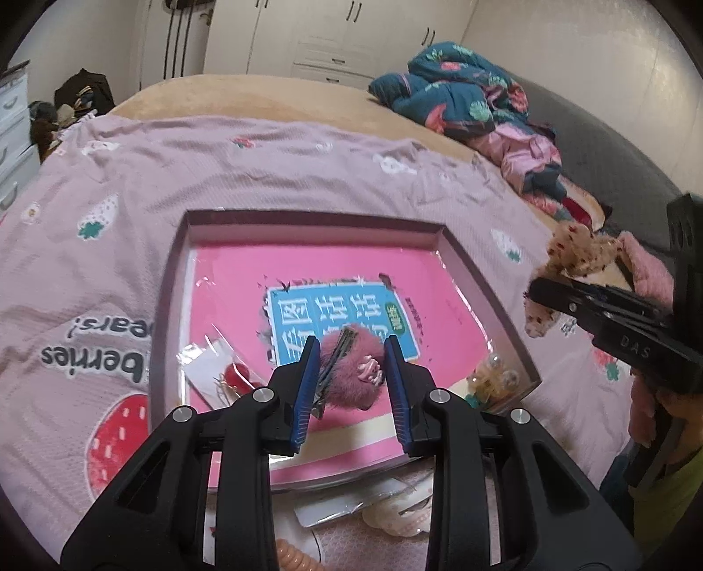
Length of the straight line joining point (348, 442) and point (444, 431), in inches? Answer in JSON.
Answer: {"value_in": 5.0}
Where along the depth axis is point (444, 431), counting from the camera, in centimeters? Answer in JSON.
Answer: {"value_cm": 6.0}
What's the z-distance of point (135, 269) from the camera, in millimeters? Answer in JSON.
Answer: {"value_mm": 183}
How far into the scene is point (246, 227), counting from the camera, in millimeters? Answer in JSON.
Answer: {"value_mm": 248}
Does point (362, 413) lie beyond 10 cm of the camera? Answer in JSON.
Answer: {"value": true}
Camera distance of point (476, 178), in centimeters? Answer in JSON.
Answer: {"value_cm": 63.2}
